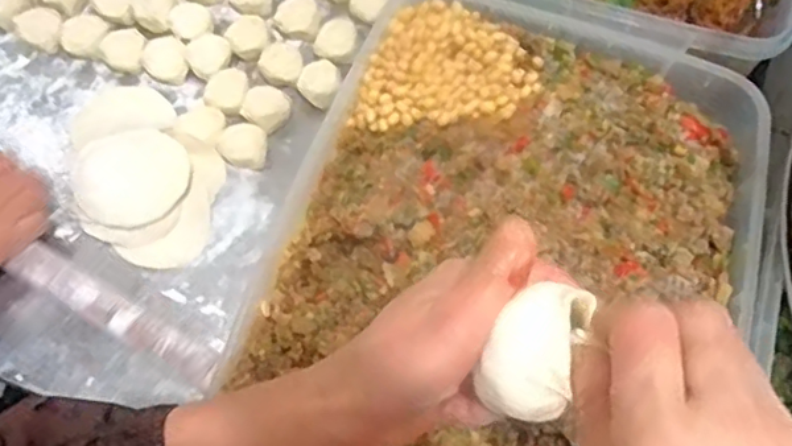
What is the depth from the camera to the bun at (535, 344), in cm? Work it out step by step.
Edges: (552, 281), (515, 419)
Actual span across the line of sight ≈ 5.6 cm
Span in the image = √((552 - 515)² + (419 - 281)²) = 143 px
Focal length ≈ 730 px
Distance = focal length · actual span / span in the image = 730 · 5.6 / 143 = 28.6 cm
